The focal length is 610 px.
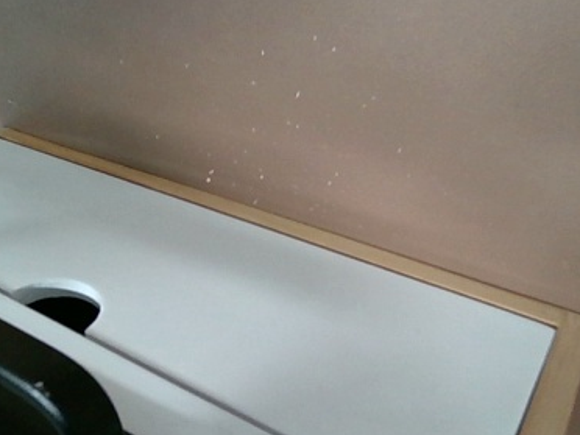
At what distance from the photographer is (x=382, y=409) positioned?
7.05 inches

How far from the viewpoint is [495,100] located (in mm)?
208

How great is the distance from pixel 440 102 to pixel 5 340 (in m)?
0.160

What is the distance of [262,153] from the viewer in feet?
0.885

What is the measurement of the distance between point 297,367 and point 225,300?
0.143 feet

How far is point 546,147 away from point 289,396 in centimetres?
11.7

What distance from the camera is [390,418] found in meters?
0.176

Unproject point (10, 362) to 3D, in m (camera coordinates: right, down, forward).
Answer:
(-0.068, 0.035, 0.140)

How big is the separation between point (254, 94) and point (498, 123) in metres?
0.100

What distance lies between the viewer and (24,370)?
138 millimetres

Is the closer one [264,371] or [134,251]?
[264,371]

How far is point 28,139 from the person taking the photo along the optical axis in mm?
348

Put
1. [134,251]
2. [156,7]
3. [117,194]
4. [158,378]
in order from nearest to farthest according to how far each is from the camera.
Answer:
[158,378] < [134,251] < [156,7] < [117,194]

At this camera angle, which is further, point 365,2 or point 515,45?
point 365,2

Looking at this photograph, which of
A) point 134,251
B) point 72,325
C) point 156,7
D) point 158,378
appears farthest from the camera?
point 156,7

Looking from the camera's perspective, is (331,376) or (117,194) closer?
(331,376)

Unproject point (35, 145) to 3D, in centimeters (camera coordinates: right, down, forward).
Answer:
(-14.5, -4.1, 34.1)

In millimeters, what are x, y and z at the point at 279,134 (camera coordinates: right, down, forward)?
(-5, -35, 260)

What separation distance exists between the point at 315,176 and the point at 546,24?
0.341 feet

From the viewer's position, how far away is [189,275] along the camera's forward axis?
0.236m

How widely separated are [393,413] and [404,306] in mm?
53

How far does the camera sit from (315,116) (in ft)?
0.811

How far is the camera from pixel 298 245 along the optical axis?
0.258m
